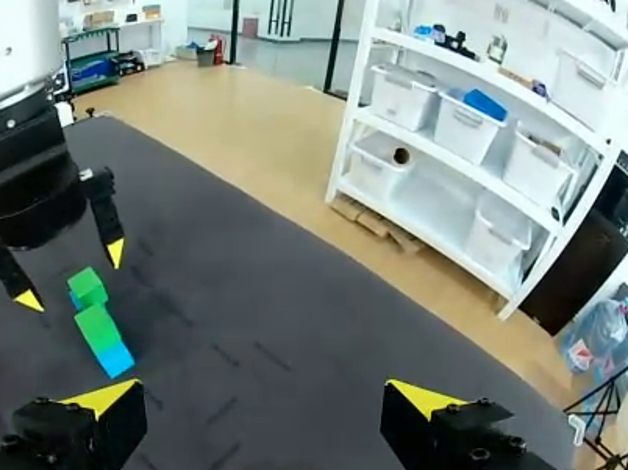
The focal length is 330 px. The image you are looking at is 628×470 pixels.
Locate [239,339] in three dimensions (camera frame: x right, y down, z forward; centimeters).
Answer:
(-7.6, 10.7, 32.2)

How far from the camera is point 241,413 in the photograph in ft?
0.862

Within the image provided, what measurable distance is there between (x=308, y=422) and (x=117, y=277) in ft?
0.907

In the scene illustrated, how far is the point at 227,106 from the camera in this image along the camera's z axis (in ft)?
8.739

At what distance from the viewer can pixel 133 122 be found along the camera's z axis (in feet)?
7.537

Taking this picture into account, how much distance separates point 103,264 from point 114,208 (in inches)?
5.69

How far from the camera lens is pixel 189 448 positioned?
22.6 centimetres

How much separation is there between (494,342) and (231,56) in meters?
4.059

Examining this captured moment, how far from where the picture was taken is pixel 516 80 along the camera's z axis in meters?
1.013

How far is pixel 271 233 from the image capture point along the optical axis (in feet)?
1.493

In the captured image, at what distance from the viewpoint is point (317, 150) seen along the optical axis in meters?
2.272

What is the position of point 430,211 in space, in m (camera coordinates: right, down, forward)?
(0.600, -0.129, 1.632)

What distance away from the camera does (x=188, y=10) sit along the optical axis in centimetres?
358.5

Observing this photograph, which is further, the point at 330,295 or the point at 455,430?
the point at 330,295

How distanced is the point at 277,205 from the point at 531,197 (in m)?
1.242

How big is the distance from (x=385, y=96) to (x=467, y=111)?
37.3cm

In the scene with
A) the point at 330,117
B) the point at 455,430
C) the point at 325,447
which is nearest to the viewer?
the point at 455,430

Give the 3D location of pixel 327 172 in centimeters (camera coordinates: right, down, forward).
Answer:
(8.7, -39.6, 206.9)

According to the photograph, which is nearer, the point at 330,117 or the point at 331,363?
the point at 331,363

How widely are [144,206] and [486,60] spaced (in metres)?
1.353

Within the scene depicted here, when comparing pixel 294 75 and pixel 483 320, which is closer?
pixel 483 320

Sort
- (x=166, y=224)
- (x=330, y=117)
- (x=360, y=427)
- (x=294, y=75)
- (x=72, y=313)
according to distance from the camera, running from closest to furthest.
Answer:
1. (x=360, y=427)
2. (x=72, y=313)
3. (x=166, y=224)
4. (x=330, y=117)
5. (x=294, y=75)

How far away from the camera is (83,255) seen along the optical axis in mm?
361
